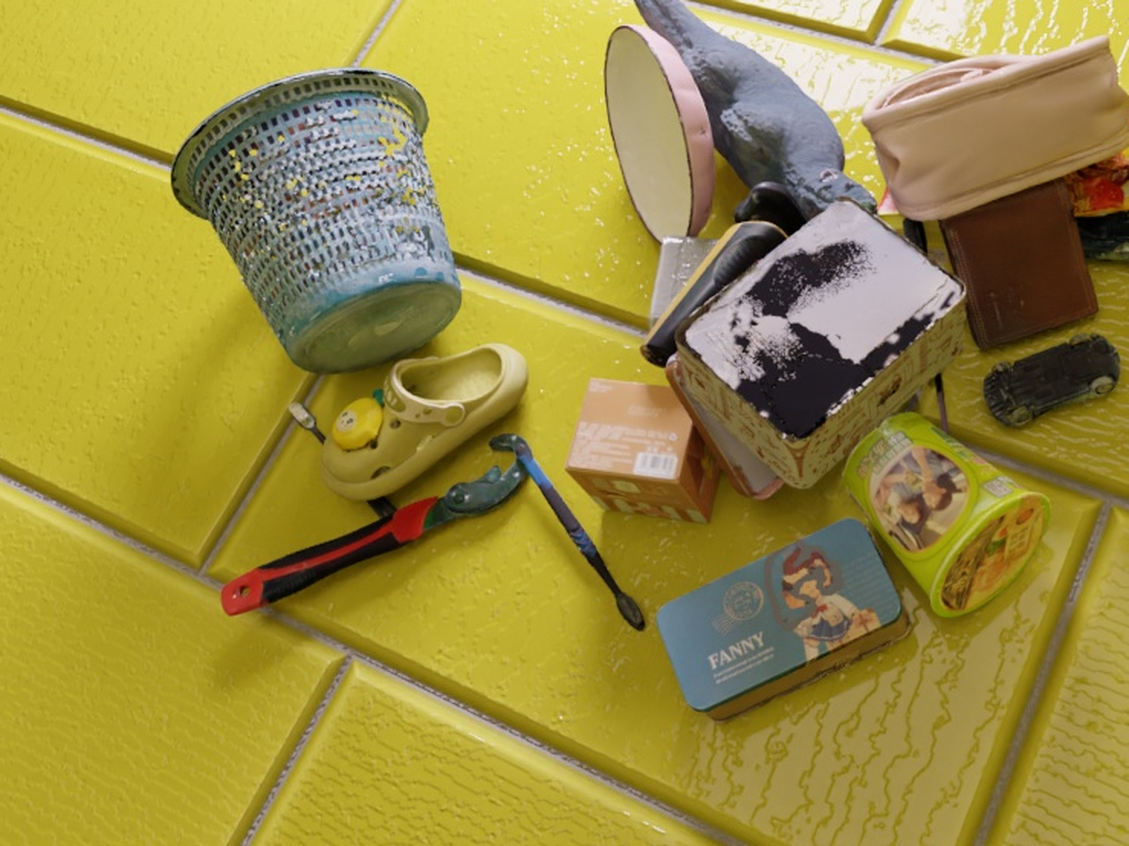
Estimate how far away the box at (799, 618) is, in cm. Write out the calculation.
Edges: (674, 673), (887, 570)
Real size across the line of sight ~ 17.2 cm
Size in pixels = sqrt((887 - 674)**2 + (673 - 570)**2) = 237 px
Focal length ~ 1400 px
Depth = focal length * real size / size in pixels = 1400 * 17.2 / 237 = 101.6 cm
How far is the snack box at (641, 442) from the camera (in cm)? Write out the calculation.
Edges: (565, 468), (718, 468)
Real size across the line of sight ~ 11.8 cm
Size in pixels = 718 - 565 = 153 px
Depth = focal length * real size / size in pixels = 1400 * 11.8 / 153 = 108.0 cm
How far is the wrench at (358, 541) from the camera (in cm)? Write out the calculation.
Edges: (221, 604), (525, 475)
Real size across the line of sight ~ 26.8 cm
Size in pixels = sqrt((525 - 221)**2 + (604 - 475)**2) = 330 px
Depth = focal length * real size / size in pixels = 1400 * 26.8 / 330 = 113.7 cm
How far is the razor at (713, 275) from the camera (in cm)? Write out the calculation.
Edges: (793, 195), (640, 351)
Real size across the line of sight ~ 16.7 cm
Size in pixels = sqrt((793 - 640)**2 + (351 - 195)**2) = 219 px
Depth = focal length * real size / size in pixels = 1400 * 16.7 / 219 = 106.8 cm
